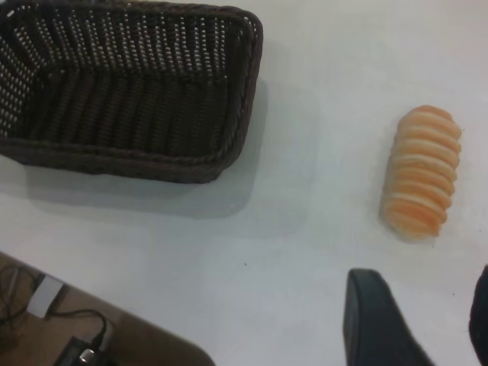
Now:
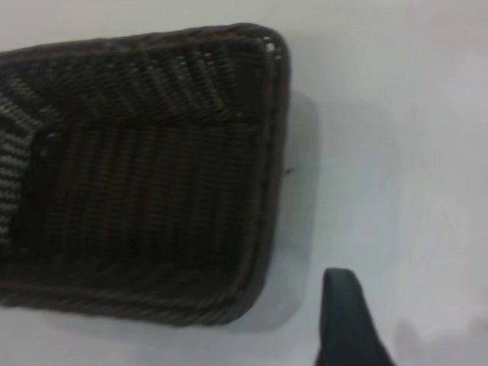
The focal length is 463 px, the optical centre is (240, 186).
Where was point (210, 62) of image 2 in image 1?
[203, 31]
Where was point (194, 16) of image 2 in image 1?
hidden
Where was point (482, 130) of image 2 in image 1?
[371, 110]
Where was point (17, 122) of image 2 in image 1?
[29, 55]
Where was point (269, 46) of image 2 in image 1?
[250, 22]
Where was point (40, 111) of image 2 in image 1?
[49, 51]
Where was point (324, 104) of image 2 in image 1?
[271, 83]
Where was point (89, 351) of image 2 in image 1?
[71, 231]
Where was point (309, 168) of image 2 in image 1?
[258, 121]
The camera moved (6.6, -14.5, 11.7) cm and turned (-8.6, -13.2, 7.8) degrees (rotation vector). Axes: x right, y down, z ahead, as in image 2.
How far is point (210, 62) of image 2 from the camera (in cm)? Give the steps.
Same point in image 1: (203, 31)
Lens distortion: small
Corrected for the turn = (203, 31) rotated by (8.6, 13.2, -7.8) degrees = (284, -52)
Shift in y = -52 - 62 = -114 px
Pixels from centre = -52 - 186 = -238 px
Depth = (focal length * move down - pixels from centre * move ahead) / shift = (463 * (-14.5) - (-238) * 11.7) / (-114) = (-6713.5 - (-2784.6)) / (-114) = -3928.9 / (-114) = 34.5 cm
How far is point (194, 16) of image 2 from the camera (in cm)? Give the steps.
Same point in image 1: hidden, so can't triangulate
Depth by eye ~ 46.6 cm
